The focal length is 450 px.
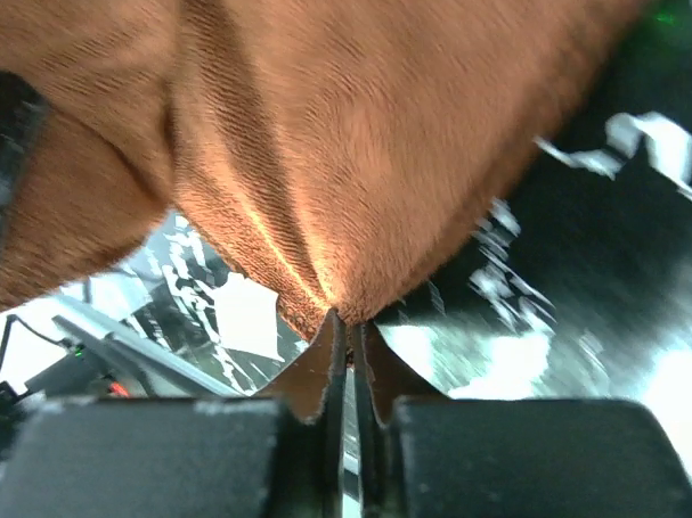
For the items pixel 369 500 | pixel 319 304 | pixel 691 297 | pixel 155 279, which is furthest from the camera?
pixel 155 279

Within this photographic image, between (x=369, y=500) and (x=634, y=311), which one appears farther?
(x=634, y=311)

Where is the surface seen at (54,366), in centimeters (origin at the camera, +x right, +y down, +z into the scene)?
(-27.6, 10.2, 42.3)

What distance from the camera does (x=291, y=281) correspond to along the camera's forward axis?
0.490 ft

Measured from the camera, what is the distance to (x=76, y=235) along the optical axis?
124mm

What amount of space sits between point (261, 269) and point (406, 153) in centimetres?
7.3

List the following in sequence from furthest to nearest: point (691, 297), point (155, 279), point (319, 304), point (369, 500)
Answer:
point (155, 279)
point (319, 304)
point (691, 297)
point (369, 500)

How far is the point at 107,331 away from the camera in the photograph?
399 mm

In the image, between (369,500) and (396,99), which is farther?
(396,99)

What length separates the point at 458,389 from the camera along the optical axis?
5.62 inches

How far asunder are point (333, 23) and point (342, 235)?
5.3 centimetres

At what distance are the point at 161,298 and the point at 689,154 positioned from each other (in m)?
0.26

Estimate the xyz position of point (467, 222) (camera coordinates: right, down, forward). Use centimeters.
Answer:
(2.9, -0.9, 10.7)

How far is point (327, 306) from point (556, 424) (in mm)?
110

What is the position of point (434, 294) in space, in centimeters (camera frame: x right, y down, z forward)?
(2.6, 1.0, 12.8)

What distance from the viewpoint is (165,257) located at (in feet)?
0.77

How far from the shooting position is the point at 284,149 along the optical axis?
12.5cm

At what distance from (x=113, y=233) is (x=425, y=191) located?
0.304 feet

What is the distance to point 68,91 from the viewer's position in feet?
0.37

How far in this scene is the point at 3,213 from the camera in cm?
10.5

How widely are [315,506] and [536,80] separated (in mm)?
81

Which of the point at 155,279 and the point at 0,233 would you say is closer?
the point at 0,233

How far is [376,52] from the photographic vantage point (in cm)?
9.8
